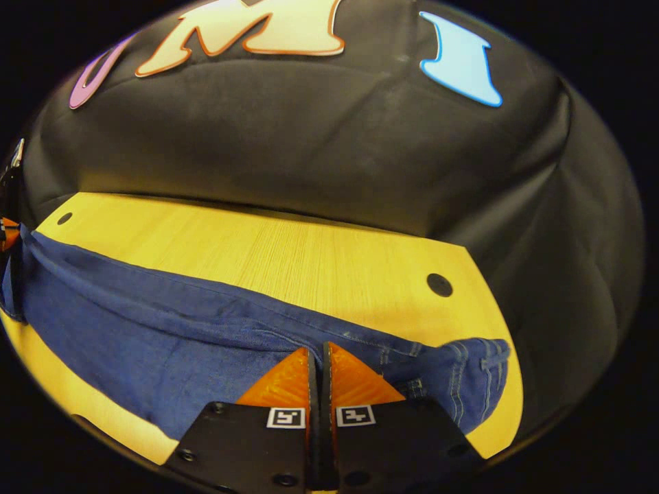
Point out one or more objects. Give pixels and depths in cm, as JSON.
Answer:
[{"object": "jeans", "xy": [152, 328], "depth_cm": 15.7}]

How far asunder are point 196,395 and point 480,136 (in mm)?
544

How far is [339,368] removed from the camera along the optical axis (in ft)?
0.352

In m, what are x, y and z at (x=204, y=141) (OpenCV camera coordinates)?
(-0.203, -0.200, 0.281)

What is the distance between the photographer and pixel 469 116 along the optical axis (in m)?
0.243

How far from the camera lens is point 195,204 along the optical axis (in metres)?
0.368

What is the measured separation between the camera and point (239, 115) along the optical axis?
0.838 feet

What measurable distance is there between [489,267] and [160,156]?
35.42 inches

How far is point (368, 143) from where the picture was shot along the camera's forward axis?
296 mm

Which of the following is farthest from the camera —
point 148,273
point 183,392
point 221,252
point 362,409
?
point 221,252

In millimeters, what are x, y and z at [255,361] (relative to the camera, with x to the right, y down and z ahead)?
(-64, 115, 162)

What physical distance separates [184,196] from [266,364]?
1.280ft

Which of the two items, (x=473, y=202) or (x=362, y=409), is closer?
(x=362, y=409)

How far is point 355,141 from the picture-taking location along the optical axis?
0.968 feet

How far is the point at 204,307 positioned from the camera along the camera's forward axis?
190 mm

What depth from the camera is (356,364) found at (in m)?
0.111

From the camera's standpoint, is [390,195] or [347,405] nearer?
[347,405]

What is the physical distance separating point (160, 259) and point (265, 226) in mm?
184
